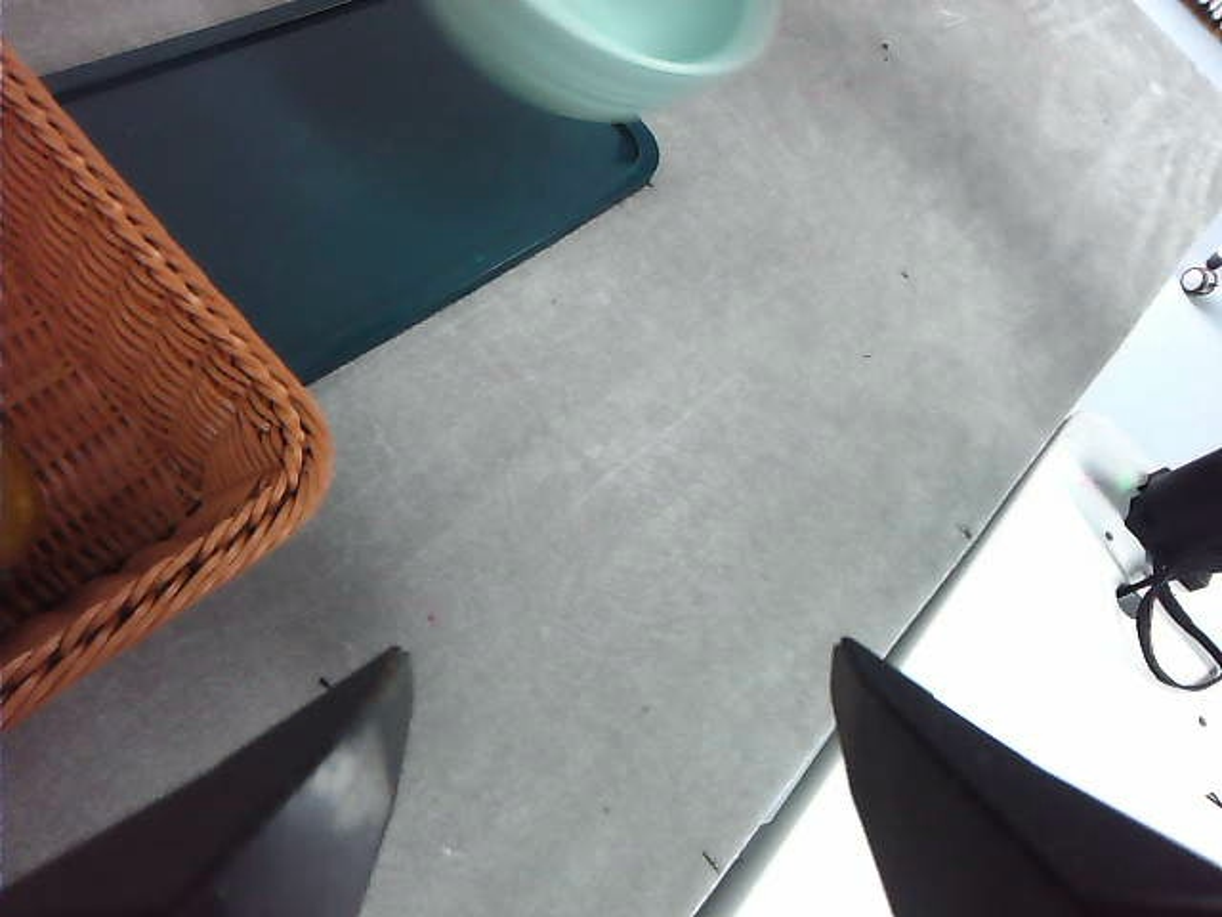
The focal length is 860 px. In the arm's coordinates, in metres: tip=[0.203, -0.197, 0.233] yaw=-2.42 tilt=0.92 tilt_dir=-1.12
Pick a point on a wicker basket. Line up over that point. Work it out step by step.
Wicker basket: pixel (176, 444)
Going straight down, the gripper lands at: (426, 837)
Error right in the image ≈ -0.102 m
Error up in the image ≈ 0.120 m
Image right, in the arm's axes = (cos(yaw), sin(yaw)) = (cos(-2.42), sin(-2.42)) = (-0.751, -0.661)
Image up, in the arm's axes = (-sin(yaw), cos(yaw)) = (0.661, -0.751)
Move = error right × image right + error up × image up = -0.102 × (-0.751, -0.661) + 0.120 × (0.661, -0.751) = (0.156, -0.023) m
New position = tip + move = (0.203, -0.197) + (0.156, -0.023) = (0.359, -0.220) m
Distance to move = √(0.156² + (-0.023)²) = 0.158 m
Lined up already (within 0.02 m)? 0.158 ≥ 0.02, so no
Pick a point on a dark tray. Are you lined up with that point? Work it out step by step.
Dark tray: pixel (346, 176)
Going straight down, the gripper lands at: (426, 837)
Error right in the image ≈ -0.067 m
Error up in the image ≈ 0.266 m
Image right, in the arm's axes = (cos(yaw), sin(yaw)) = (cos(-2.42), sin(-2.42)) = (-0.751, -0.661)
Image up, in the arm's axes = (-sin(yaw), cos(yaw)) = (0.661, -0.751)
Move = error right × image right + error up × image up = -0.067 × (-0.751, -0.661) + 0.266 × (0.661, -0.751) = (0.226, -0.155) m
New position = tip + move = (0.203, -0.197) + (0.226, -0.155) = (0.429, -0.352) m
Distance to move = √(0.226² + (-0.155)²) = 0.274 m
Lined up (within 0.02 m)? 0.274 ≥ 0.02, so no
